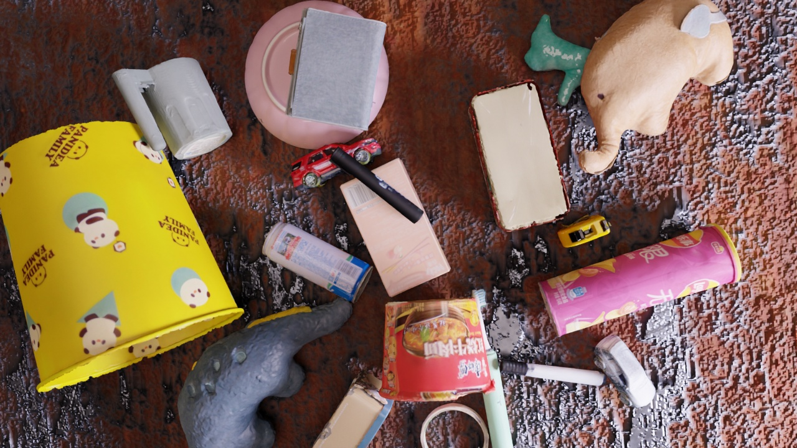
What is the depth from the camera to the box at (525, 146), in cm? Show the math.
Edges: (499, 87), (535, 225)
Real size across the view ≈ 17.0 cm
Size in the image = √((535 - 499)² + (225 - 87)²) = 143 px
Focal length ≈ 570 px
Distance from the camera = focal length × real size / size in the image = 570 × 17.0 / 143 = 67.8 cm
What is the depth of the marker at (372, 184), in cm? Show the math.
Edges: (332, 152), (420, 218)
Real size across the view ≈ 13.3 cm
Size in the image = √((420 - 332)² + (218 - 152)²) = 110 px
Distance from the camera = focal length × real size / size in the image = 570 × 13.3 / 110 = 68.9 cm
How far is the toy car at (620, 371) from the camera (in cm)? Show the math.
Edges: (601, 340), (648, 404)
Real size across the view ≈ 9.5 cm
Size in the image = √((648 - 601)² + (404 - 340)²) = 79 px
Distance from the camera = focal length × real size / size in the image = 570 × 9.5 / 79 = 68.5 cm
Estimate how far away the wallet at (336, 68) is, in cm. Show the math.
Edges: (343, 14), (326, 123)
Real size across the view ≈ 13.3 cm
Size in the image = √((343 - 326)² + (123 - 14)²) = 110 px
Distance from the camera = focal length × real size / size in the image = 570 × 13.3 / 110 = 68.9 cm
